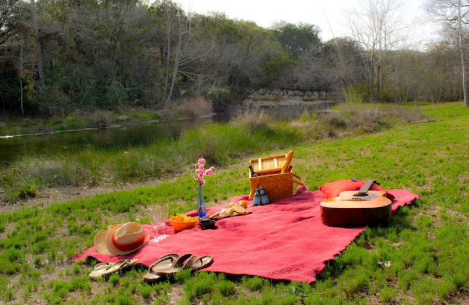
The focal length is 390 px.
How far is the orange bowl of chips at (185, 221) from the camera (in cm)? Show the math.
Opposite edges: (170, 225), (197, 218)
True span ≈ 36.5 cm
Apparent span = sqrt((197 - 170)^2 + (225 - 218)^2) = 28 px
Distance from the camera = focal length * true span / apparent span = 390 * 36.5 / 28 = 508.4 cm
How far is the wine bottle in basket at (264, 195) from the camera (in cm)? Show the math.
Opposite edges: (260, 186), (266, 204)
True span ≈ 31.4 cm
Apparent span = sqrt((266 - 260)^2 + (204 - 186)^2) = 19 px
Distance from the camera = focal length * true span / apparent span = 390 * 31.4 / 19 = 644.5 cm
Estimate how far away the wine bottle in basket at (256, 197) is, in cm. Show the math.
Opposite edges: (256, 188), (257, 205)
True span ≈ 29.5 cm
Apparent span = sqrt((257 - 256)^2 + (205 - 188)^2) = 17 px
Distance from the camera = focal length * true span / apparent span = 390 * 29.5 / 17 = 676.8 cm
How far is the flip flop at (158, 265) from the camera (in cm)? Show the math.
Opposite edges: (174, 253), (146, 282)
True span ≈ 39.5 cm
Apparent span = sqrt((174 - 146)^2 + (282 - 253)^2) = 40 px
Distance from the camera = focal length * true span / apparent span = 390 * 39.5 / 40 = 385.1 cm
